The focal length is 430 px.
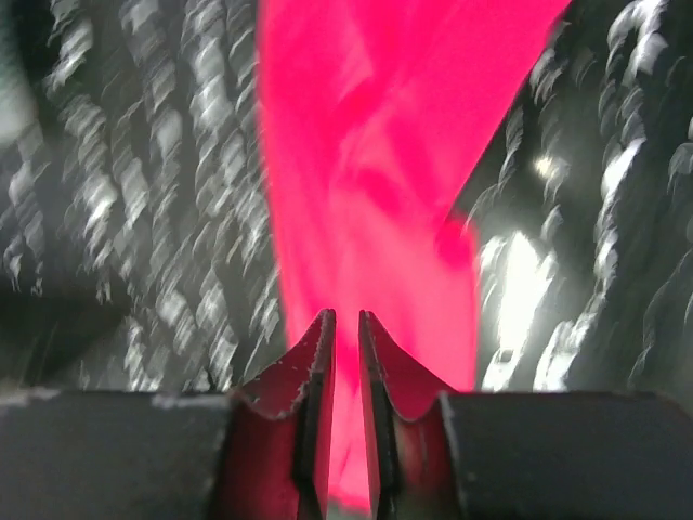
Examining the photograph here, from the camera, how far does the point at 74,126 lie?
1.368 ft

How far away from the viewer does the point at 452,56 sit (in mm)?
274

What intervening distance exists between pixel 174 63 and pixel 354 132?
0.172 meters

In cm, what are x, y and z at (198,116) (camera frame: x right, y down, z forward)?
(-13.1, -12.7, 36.2)

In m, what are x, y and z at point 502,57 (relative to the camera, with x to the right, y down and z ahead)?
(0.097, -0.131, 0.267)

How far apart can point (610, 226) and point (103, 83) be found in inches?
17.24

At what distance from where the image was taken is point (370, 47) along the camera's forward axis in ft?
0.941

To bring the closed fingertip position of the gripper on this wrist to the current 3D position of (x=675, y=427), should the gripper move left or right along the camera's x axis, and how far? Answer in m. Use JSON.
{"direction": "right", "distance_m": 0.027}

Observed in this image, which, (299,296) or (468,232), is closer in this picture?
(468,232)

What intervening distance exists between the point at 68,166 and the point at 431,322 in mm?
401

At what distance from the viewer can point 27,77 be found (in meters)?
0.416

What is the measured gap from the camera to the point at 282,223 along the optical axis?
36.4 cm

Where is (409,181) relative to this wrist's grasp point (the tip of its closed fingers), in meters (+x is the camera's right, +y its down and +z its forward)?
(0.045, -0.080, 0.160)

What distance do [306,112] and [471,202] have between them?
14.1 centimetres

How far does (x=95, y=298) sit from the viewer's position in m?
0.498

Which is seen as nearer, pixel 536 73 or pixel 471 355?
pixel 536 73

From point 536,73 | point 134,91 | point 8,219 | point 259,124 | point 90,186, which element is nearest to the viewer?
point 536,73

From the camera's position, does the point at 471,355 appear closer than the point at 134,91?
Yes

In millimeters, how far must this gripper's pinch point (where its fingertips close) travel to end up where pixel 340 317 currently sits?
228

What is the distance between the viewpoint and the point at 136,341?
0.500 meters

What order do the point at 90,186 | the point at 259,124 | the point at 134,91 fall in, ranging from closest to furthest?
the point at 259,124 < the point at 134,91 < the point at 90,186

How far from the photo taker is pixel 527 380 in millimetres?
340

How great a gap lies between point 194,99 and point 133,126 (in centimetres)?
7.7

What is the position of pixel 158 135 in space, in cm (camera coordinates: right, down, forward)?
(-17.5, -11.7, 38.4)

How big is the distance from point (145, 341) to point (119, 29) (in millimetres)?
324

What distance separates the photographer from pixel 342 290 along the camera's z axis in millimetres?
366

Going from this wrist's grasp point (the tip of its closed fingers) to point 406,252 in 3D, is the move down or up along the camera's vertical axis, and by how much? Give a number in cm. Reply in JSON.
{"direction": "up", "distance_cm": 2.9}
